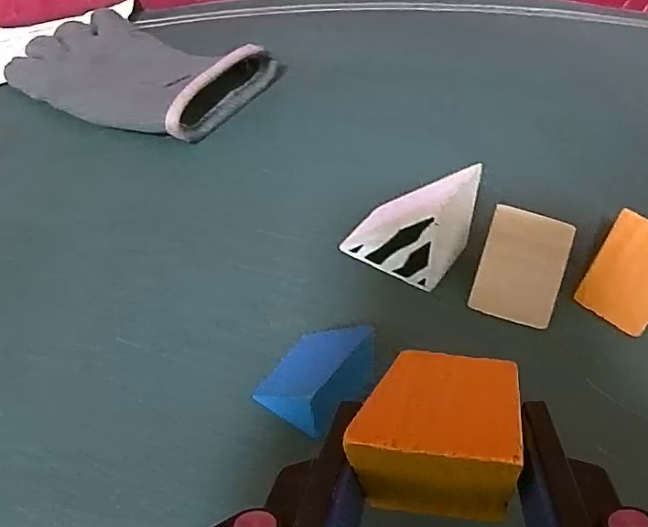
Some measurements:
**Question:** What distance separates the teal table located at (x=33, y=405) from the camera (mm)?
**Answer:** ~175 millimeters

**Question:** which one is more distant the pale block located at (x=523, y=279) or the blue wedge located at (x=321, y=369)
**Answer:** The pale block

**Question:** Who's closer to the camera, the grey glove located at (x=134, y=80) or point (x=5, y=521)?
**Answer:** Point (x=5, y=521)

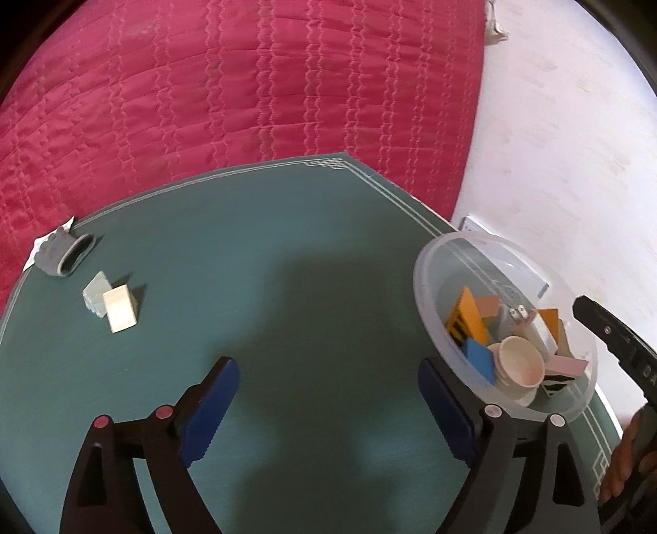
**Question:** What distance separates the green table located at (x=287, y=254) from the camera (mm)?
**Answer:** ~260 millimeters

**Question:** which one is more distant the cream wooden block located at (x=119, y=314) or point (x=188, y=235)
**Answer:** Point (x=188, y=235)

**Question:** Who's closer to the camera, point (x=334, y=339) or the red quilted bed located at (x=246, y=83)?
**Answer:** Point (x=334, y=339)

